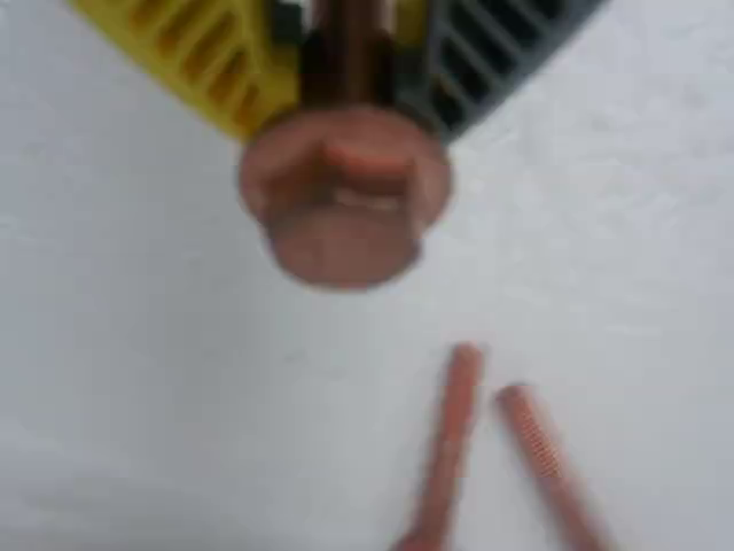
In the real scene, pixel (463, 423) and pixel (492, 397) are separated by 23mm, point to point.
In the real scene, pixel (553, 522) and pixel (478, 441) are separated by 50mm, point to point.
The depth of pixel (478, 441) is 271mm.
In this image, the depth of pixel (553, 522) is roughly 256mm.
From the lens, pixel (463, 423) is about 268mm away.
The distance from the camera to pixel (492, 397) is 279mm.
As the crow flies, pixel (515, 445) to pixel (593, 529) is 50mm.
